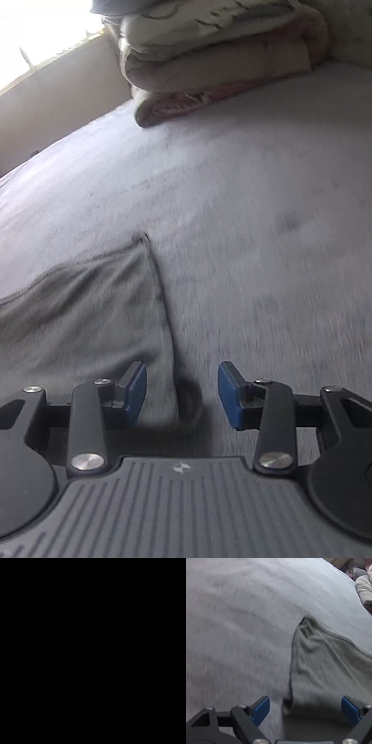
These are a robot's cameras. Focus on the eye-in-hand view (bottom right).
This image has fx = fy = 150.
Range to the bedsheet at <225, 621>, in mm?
226 mm

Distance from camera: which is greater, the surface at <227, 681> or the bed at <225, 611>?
the bed at <225, 611>

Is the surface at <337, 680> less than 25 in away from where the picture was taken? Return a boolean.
true

